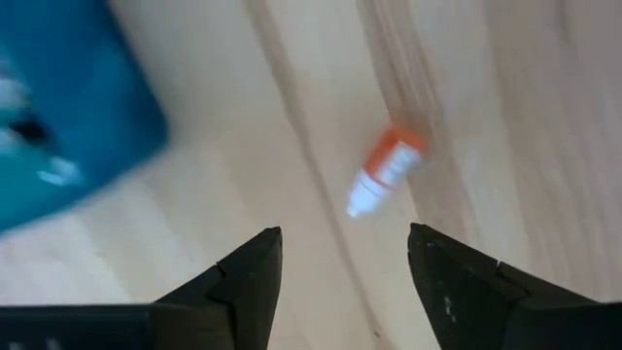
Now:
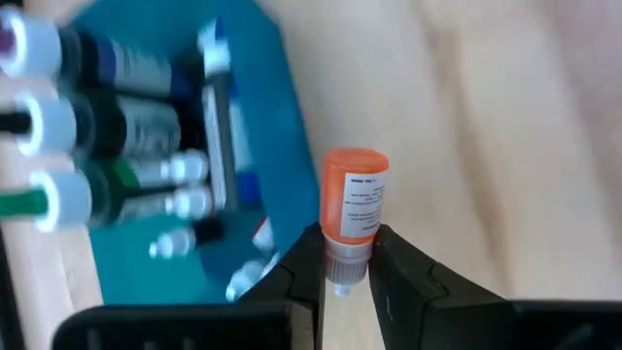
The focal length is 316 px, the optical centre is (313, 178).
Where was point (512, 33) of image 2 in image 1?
out of view
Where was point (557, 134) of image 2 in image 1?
out of view
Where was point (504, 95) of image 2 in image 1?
out of view
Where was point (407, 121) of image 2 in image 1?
out of view
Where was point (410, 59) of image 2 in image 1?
out of view
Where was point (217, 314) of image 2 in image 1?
on the gripper
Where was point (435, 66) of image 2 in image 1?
out of view
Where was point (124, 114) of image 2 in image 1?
out of view
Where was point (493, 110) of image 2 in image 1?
out of view
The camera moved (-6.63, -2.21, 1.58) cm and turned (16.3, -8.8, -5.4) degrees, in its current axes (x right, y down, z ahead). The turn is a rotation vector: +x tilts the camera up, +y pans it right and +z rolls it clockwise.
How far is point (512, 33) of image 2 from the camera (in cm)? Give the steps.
In image 1: out of view, so can't triangulate
Depth by eye ≈ 14.1 cm
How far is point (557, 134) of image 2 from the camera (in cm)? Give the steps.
In image 1: out of view, so can't triangulate
Depth by eye ≈ 14.2 cm
